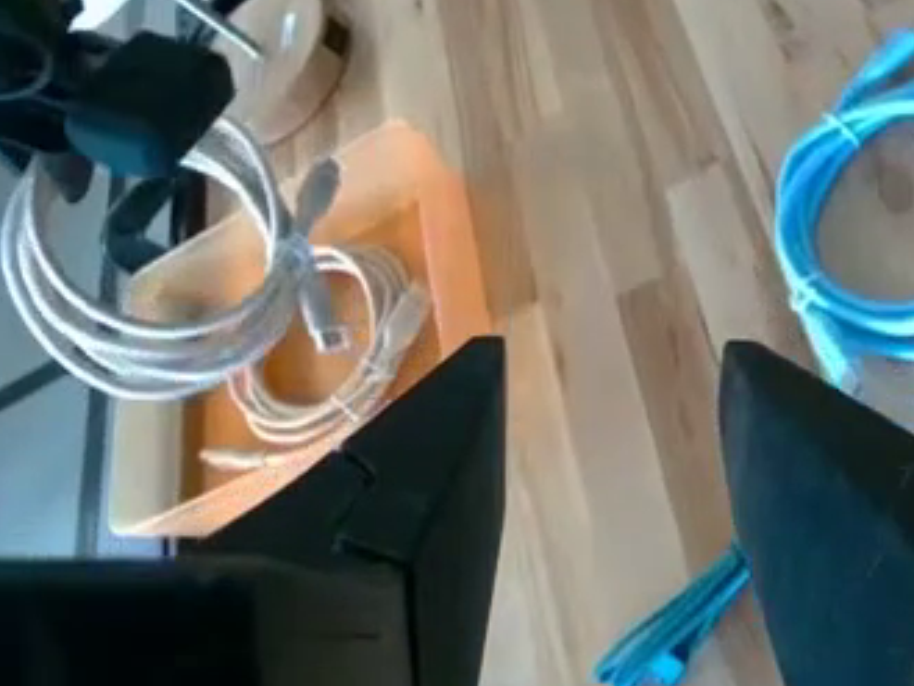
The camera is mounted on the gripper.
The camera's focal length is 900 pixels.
> Fingertips: closer than 8 inches to the bin seen at (434, 234)? True or false?
false
